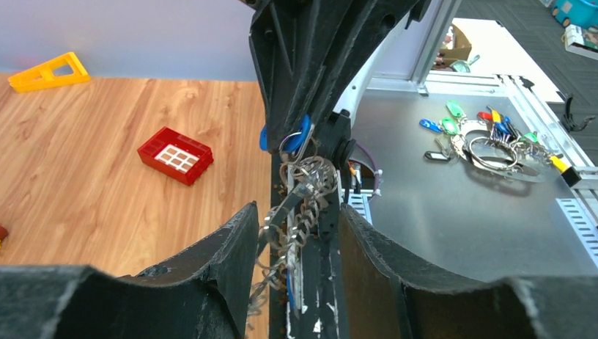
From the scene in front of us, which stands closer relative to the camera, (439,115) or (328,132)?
(328,132)

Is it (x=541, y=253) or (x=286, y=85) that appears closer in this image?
(x=286, y=85)

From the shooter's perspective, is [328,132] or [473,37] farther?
[473,37]

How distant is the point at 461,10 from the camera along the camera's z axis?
9.485 feet

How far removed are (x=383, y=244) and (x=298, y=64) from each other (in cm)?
9.7

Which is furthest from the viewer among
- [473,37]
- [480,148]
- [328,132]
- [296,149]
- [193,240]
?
[473,37]

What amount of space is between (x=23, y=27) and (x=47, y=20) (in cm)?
5.6

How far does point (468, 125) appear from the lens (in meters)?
0.64

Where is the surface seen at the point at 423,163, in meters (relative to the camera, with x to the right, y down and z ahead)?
(0.225, -0.010, 0.567)

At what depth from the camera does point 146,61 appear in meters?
0.70

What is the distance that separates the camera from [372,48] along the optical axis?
0.15m

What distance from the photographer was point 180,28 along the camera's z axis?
25.40 inches

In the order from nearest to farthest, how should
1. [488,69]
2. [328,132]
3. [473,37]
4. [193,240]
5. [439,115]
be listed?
[328,132] < [193,240] < [439,115] < [488,69] < [473,37]

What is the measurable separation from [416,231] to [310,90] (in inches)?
15.58

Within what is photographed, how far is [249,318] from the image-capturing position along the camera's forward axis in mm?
389

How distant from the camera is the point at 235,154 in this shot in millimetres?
550

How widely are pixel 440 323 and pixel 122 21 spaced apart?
0.76 metres

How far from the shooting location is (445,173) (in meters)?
0.56

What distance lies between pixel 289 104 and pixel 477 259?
1.429 feet

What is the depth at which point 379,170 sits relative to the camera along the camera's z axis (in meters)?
0.54

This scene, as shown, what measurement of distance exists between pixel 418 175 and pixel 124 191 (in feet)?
1.58

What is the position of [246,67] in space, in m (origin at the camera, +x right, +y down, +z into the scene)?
(-0.117, -0.228, 0.714)

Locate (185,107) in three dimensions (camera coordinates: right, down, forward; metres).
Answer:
(-0.219, -0.120, 0.614)
